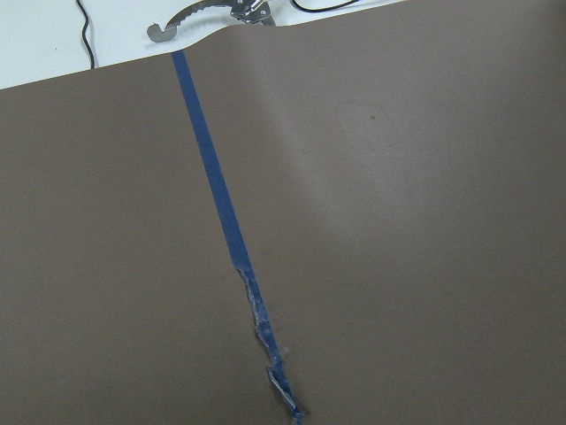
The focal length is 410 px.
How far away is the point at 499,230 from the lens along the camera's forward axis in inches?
9.97

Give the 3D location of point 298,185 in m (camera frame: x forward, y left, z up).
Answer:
(0.271, -0.010, 0.019)

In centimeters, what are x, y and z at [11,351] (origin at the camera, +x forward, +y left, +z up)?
(22.1, 14.7, -7.3)

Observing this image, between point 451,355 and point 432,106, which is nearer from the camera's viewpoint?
point 451,355

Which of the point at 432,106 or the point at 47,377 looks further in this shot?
the point at 432,106

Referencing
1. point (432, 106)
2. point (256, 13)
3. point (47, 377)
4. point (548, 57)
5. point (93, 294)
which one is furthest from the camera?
point (256, 13)

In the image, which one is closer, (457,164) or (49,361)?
(49,361)

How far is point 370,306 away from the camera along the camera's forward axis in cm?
23.1

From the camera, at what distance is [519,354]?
218 millimetres

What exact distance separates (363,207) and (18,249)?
0.21 m

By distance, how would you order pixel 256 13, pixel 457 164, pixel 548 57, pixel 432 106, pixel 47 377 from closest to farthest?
pixel 47 377 < pixel 457 164 < pixel 432 106 < pixel 548 57 < pixel 256 13

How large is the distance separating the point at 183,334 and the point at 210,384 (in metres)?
0.03

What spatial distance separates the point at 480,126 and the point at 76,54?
45.1 cm

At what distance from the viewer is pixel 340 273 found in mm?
241

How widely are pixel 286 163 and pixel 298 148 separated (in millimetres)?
15

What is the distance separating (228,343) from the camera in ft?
0.73

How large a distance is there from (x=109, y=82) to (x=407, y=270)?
259 mm

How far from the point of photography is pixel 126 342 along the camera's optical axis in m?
0.22

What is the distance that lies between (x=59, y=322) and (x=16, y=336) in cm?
2.3

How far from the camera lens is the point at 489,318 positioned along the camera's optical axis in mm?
227

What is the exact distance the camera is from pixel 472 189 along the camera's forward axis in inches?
10.57

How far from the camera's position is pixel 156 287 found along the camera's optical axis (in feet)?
0.78

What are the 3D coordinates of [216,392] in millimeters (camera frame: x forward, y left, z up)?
(210, 34, -91)
